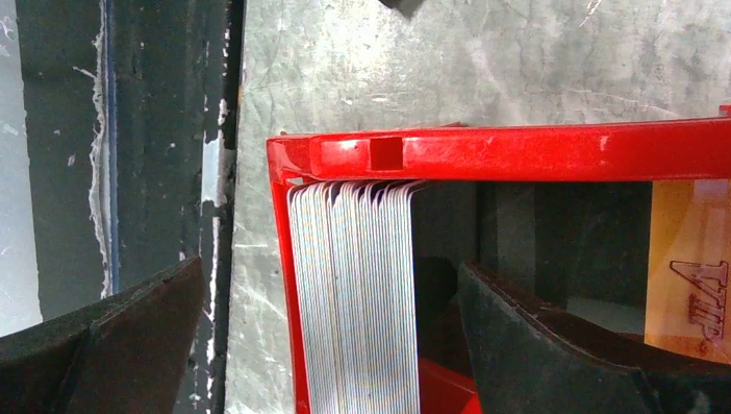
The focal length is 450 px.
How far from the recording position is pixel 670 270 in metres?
0.153

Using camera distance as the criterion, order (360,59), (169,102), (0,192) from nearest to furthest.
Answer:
(360,59), (169,102), (0,192)

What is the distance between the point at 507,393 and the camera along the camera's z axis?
102mm

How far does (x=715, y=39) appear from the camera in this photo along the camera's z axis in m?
0.139

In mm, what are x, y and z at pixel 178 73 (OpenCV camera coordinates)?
(-83, -59, 196)

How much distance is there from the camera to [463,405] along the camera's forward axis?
0.169 meters

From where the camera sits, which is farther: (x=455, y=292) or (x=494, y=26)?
(x=455, y=292)

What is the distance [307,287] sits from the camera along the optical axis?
13.5 centimetres

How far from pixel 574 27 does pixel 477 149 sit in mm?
87

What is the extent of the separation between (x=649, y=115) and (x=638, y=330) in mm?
73

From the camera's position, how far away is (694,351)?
0.157 meters

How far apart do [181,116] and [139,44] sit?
37mm

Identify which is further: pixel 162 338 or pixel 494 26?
pixel 494 26

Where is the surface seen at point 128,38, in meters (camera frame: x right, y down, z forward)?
(-0.107, -0.076, 0.199)

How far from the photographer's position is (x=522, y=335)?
0.308 feet

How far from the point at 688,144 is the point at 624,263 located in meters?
0.089

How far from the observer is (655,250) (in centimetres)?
15.3

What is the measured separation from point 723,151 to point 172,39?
196mm

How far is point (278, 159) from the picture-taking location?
0.115m

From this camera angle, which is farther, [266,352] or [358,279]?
[266,352]

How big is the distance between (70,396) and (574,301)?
0.154 m

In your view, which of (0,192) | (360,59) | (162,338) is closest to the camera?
(162,338)

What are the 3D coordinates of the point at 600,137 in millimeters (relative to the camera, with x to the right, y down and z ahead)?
(42, -13, 84)
